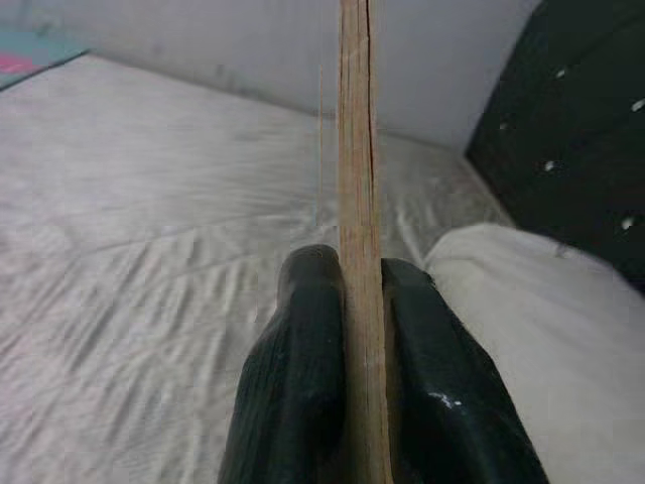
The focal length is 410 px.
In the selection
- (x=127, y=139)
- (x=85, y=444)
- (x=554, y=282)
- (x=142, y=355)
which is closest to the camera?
(x=85, y=444)

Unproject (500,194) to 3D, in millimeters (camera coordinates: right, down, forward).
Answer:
(473, -127, 1116)

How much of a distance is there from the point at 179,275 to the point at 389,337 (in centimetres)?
55.9

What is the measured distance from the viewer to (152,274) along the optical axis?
22.49 inches

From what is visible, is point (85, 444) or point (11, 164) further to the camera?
point (11, 164)

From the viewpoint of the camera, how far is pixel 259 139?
3.395 feet

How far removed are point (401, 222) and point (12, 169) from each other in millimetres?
723

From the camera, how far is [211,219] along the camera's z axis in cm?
71.4

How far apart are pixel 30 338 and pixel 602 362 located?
2.032 feet

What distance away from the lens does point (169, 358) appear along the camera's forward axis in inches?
18.62

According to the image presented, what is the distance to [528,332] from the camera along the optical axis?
1.592 ft

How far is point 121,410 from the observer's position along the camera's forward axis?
411mm

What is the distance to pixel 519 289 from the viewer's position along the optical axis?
544 millimetres

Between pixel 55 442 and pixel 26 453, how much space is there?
0.069 feet

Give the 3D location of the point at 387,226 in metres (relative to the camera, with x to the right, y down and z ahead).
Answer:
(0.128, -0.030, 0.867)

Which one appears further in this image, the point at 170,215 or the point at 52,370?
the point at 170,215

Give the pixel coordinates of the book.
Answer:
(359, 203)

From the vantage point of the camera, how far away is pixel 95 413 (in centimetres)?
40.1
